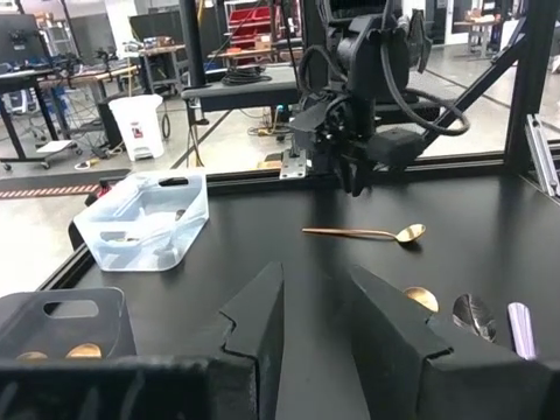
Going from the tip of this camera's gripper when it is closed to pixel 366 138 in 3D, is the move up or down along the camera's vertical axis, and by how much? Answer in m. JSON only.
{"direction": "up", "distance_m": 0.105}

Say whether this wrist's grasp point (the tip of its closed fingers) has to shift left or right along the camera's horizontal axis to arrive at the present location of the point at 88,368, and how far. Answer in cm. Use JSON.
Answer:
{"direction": "left", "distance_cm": 2.8}

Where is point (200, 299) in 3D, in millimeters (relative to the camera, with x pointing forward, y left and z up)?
(455, 97, -108)

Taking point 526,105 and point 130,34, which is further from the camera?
point 130,34

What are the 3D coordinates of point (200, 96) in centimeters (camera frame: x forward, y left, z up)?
(107.9, 22.8, 32.4)

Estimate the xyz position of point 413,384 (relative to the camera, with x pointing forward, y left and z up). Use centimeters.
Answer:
(6.0, -2.1, -2.8)

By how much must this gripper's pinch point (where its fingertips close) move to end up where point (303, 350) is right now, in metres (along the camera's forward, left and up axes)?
(0.255, -0.013, -0.116)

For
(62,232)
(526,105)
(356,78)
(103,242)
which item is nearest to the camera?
(356,78)

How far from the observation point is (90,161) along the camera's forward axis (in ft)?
12.820

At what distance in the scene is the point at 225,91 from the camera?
3.454 feet

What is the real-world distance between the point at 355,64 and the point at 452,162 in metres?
0.424

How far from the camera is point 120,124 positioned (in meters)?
3.515

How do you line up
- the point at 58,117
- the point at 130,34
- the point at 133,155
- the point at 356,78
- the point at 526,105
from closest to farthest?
the point at 356,78 < the point at 526,105 < the point at 133,155 < the point at 58,117 < the point at 130,34

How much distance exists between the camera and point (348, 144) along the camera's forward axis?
455mm

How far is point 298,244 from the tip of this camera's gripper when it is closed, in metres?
0.435

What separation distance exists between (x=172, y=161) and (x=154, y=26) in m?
2.563

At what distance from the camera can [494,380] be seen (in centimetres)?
4.1

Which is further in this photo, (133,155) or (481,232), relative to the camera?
(133,155)

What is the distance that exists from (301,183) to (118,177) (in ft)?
9.970

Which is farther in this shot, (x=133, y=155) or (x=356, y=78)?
(x=133, y=155)

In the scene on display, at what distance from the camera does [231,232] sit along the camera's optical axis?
0.594m

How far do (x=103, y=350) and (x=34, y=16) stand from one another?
4404 mm

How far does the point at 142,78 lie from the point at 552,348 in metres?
5.350

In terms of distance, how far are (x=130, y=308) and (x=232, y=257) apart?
0.485 feet

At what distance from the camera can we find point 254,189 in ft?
2.412

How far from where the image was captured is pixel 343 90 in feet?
1.426

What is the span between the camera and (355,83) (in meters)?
0.407
